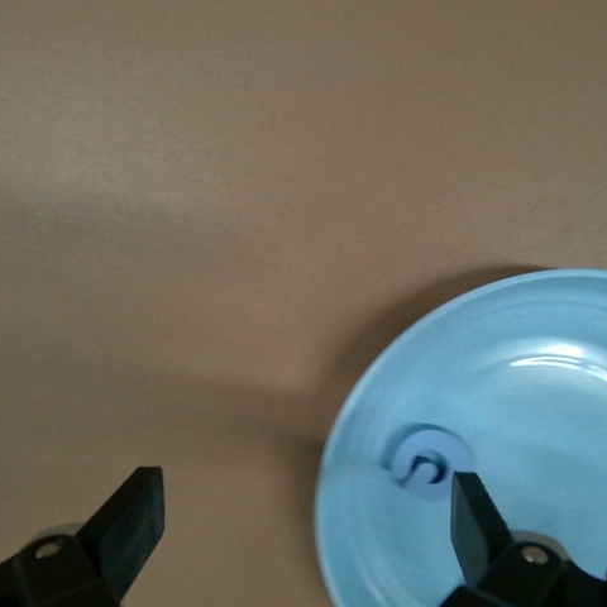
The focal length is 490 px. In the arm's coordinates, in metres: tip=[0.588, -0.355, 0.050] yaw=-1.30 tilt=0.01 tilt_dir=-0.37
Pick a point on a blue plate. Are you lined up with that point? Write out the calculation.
Blue plate: at (578, 386)
Spot straight below the gripper: (315, 437)
Offset right in the picture ≈ 0.115 m
Offset up in the picture ≈ 0.023 m
Picture right, in the arm's axes = (cos(yaw), sin(yaw)) = (cos(-1.30), sin(-1.30)) = (0.267, -0.964)
Picture up, in the arm's axes = (-sin(yaw), cos(yaw)) = (0.964, 0.267)
Move = offset right * picture right + offset up * picture up = 0.115 * (0.267, -0.964) + 0.023 * (0.964, 0.267) = (0.053, -0.105) m
New position = tip + move = (0.588, -0.355) + (0.053, -0.105) = (0.641, -0.460) m
Distance to move = sqrt(0.053^2 + (-0.105)^2) = 0.118 m
Lined up (within 0.02 m)? 0.118 >= 0.02, so no
